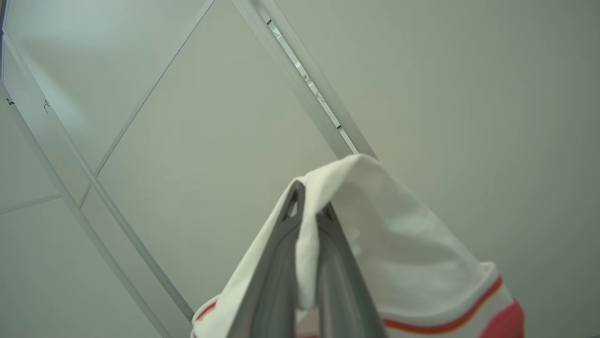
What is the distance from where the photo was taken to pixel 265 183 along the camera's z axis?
23.90 inches

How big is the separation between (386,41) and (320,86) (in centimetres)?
14.9

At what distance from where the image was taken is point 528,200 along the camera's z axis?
0.41m

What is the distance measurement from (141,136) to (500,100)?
2.942ft

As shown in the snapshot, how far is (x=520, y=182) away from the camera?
0.41m

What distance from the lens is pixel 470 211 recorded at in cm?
45.1

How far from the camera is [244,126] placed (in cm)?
58.6

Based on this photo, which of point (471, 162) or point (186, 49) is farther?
point (186, 49)

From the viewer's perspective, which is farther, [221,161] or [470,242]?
[221,161]

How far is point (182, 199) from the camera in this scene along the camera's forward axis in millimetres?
720

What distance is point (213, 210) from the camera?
693 millimetres

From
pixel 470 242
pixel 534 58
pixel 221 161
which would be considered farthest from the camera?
pixel 221 161

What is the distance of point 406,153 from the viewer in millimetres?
465

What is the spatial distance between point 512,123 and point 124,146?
100.6 centimetres

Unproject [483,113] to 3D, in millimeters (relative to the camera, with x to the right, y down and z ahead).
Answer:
(331, -97, 401)

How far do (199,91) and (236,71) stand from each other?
0.12m

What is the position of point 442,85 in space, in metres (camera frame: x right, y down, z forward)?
(0.261, -0.151, 0.413)

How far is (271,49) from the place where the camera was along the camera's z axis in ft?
1.67

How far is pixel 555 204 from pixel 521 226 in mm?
68

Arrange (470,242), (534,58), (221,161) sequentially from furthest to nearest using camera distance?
(221,161), (470,242), (534,58)

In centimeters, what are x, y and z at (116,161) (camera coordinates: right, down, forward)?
(-62.4, -2.4, 77.0)

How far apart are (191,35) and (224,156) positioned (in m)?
0.31

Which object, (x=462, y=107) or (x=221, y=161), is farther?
(x=221, y=161)
